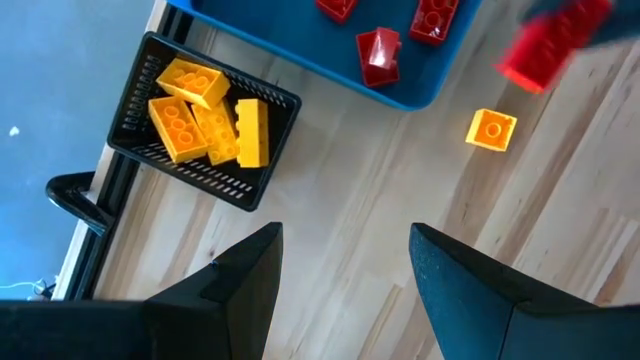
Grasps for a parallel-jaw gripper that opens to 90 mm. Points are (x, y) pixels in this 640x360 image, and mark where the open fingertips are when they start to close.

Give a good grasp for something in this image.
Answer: [[459, 124], [513, 139]]

